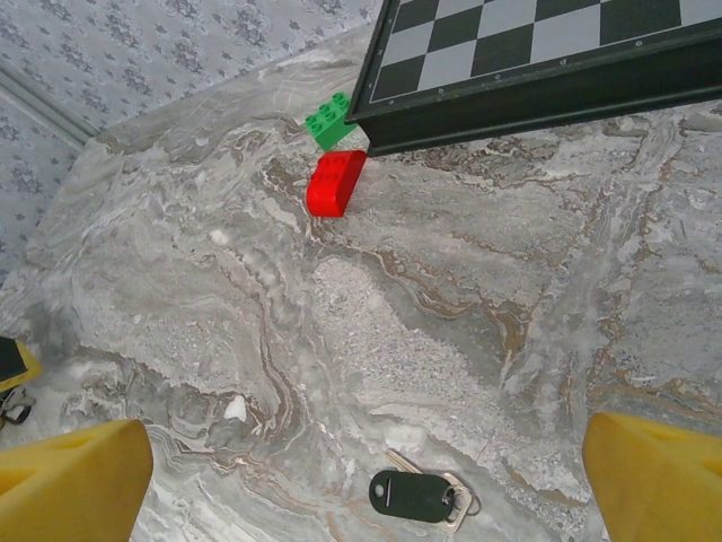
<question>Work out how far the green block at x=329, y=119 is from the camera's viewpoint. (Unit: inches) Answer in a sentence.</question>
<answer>From the viewpoint of this photo, the green block at x=329, y=119 is 15.5 inches away.</answer>
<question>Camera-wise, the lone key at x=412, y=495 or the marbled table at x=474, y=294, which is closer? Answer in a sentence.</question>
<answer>Out of the lone key at x=412, y=495 and the marbled table at x=474, y=294, closest to the camera is the lone key.</answer>
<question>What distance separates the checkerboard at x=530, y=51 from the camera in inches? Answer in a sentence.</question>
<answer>From the viewpoint of this photo, the checkerboard at x=530, y=51 is 11.3 inches away.</answer>
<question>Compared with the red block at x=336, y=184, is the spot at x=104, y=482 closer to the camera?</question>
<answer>Yes</answer>
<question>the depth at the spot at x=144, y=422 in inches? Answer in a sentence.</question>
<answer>The image puts the spot at x=144, y=422 at a depth of 14.0 inches.</answer>
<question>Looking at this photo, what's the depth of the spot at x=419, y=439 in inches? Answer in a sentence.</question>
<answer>Looking through the camera, the spot at x=419, y=439 is about 9.6 inches away.</answer>
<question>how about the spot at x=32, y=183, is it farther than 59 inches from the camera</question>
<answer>No</answer>
